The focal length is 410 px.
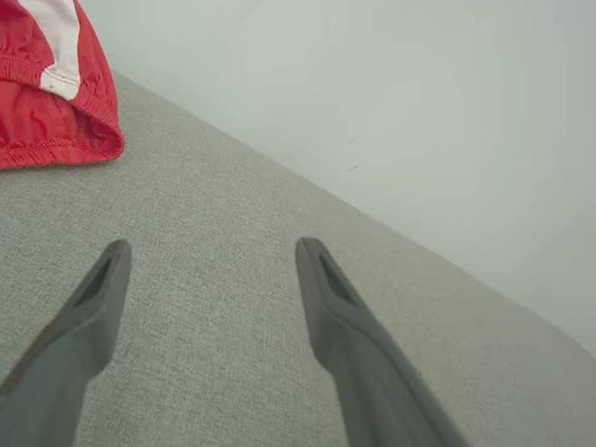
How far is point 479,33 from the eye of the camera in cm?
61.3

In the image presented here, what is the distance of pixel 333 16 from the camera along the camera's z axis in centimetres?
57.6

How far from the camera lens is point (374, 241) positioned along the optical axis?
46.4 centimetres

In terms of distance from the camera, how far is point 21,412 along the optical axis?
0.05m

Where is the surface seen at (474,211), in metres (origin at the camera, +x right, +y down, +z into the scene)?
(0.298, -0.019, 0.764)

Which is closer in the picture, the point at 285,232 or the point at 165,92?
the point at 285,232

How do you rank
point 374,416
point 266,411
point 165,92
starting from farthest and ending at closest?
point 165,92 → point 266,411 → point 374,416

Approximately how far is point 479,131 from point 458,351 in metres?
0.42

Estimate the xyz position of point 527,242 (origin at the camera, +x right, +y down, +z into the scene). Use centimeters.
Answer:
(40.4, 3.5, 80.7)

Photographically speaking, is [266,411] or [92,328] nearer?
[92,328]

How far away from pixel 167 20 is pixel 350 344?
0.59 metres

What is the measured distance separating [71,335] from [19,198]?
179mm

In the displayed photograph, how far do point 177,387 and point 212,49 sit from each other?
518mm

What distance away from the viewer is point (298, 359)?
0.815ft

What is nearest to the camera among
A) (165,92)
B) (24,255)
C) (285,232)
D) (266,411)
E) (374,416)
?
(374,416)

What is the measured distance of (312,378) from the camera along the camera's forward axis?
0.25m

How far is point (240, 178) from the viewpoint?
14.84 inches

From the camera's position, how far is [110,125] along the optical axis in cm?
26.1

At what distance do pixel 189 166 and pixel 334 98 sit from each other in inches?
14.21

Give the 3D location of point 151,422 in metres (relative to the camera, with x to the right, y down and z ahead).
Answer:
(-0.066, 0.092, 0.169)

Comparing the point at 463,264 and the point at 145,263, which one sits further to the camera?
the point at 463,264

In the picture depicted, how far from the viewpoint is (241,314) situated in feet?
0.80

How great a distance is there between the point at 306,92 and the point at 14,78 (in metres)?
0.46
